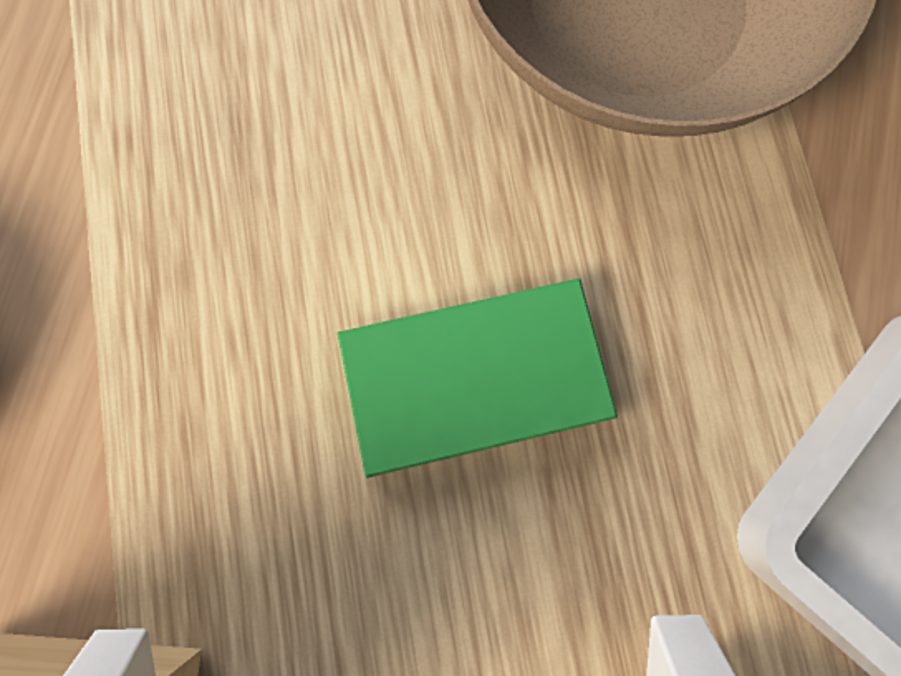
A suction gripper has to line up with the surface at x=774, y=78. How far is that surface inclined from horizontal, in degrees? 46
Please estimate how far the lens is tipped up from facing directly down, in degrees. 9
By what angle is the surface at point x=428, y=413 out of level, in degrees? 0
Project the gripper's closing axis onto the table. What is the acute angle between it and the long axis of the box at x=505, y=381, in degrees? 12
